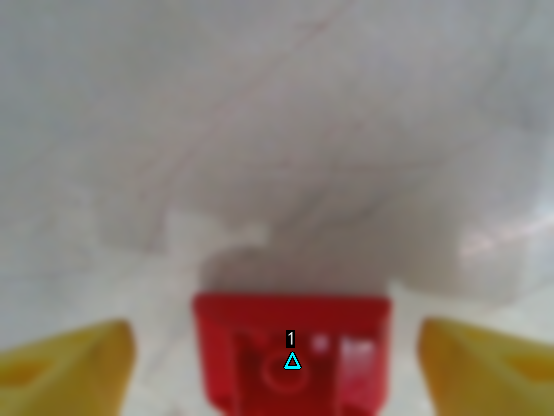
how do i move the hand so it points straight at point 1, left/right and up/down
right by 0.5 cm and down by 1.1 cm
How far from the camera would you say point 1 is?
10.0 cm
